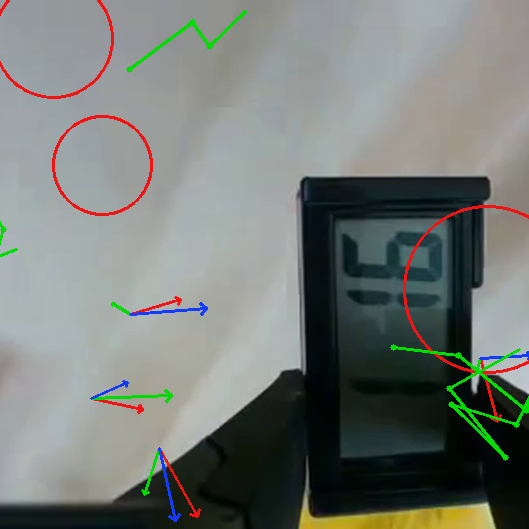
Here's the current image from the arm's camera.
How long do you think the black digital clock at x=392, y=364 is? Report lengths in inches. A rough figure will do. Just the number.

2

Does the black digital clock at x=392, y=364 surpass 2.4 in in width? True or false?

false

